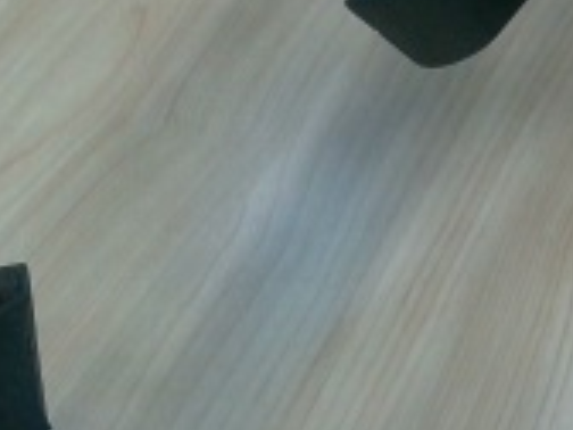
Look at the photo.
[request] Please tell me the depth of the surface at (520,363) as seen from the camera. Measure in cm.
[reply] roughly 22.5 cm
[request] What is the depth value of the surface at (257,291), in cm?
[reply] roughly 25.0 cm
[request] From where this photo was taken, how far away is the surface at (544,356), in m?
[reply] roughly 0.225 m
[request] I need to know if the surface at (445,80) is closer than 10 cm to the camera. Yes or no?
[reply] no
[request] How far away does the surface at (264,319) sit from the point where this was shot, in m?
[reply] roughly 0.244 m
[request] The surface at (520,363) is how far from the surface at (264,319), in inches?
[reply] roughly 3.3 in
